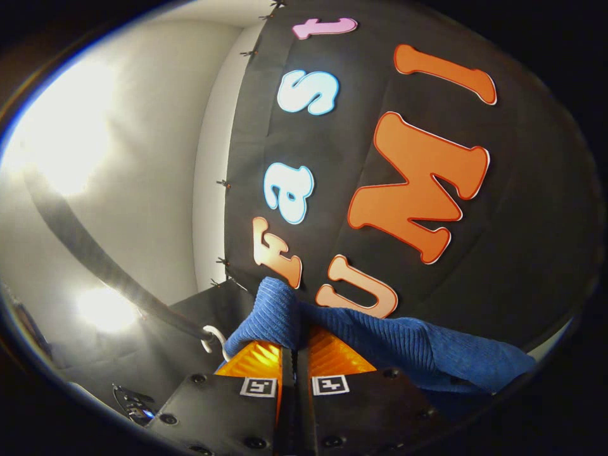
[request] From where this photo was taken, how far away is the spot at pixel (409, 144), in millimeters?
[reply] ~448 mm
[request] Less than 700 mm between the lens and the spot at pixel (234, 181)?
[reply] No
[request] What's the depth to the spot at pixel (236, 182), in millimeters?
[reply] ~948 mm
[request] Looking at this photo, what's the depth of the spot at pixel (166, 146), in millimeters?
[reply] ~1218 mm
